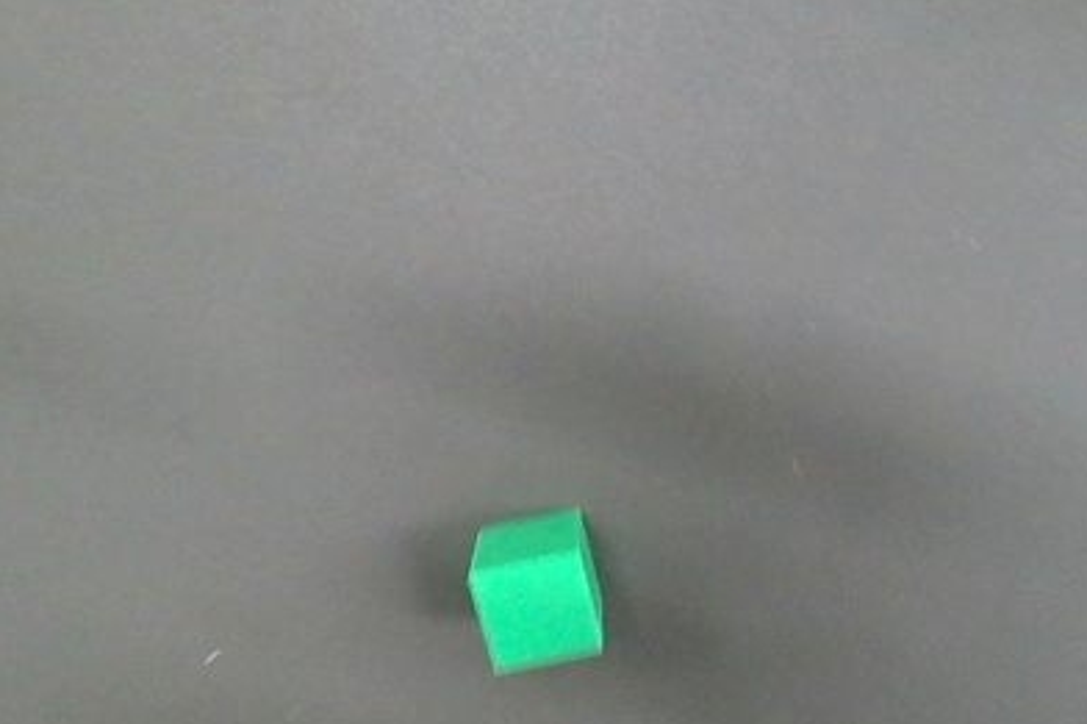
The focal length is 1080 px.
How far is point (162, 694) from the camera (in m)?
0.371
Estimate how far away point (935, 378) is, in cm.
34.5
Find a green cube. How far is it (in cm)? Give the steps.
Pixel: (542, 592)
Edge pixels: (521, 519), (550, 664)
Apparent size = sqrt((550 - 521)^2 + (664 - 519)^2) = 148 px
Real size: about 4.7 cm
Distance = focal length * real size / apparent size = 1080 * 4.7 / 148 = 34.3 cm
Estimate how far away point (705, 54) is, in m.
0.311
